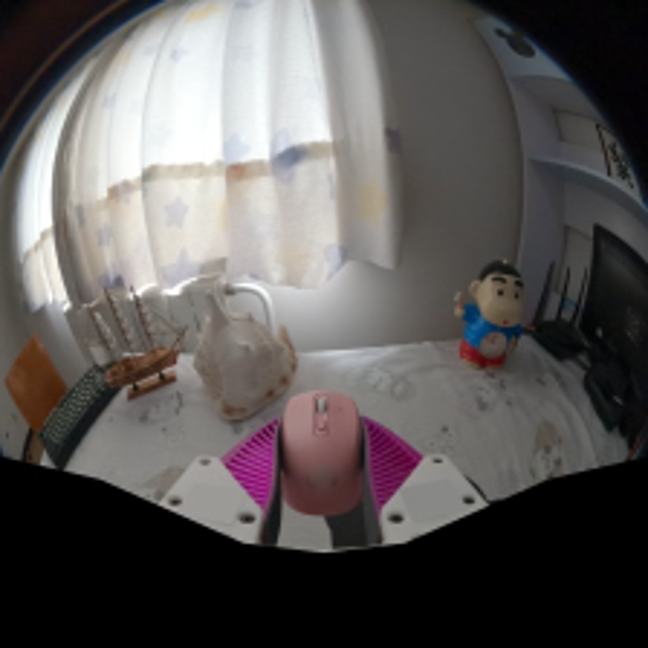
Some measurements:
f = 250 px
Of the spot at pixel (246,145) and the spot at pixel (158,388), the spot at pixel (246,145) is higher.
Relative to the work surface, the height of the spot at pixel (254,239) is twenty-two centimetres.
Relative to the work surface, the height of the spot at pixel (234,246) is twenty-one centimetres.
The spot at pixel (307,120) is fifty centimetres above the work surface.
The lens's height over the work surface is thirty-four centimetres.
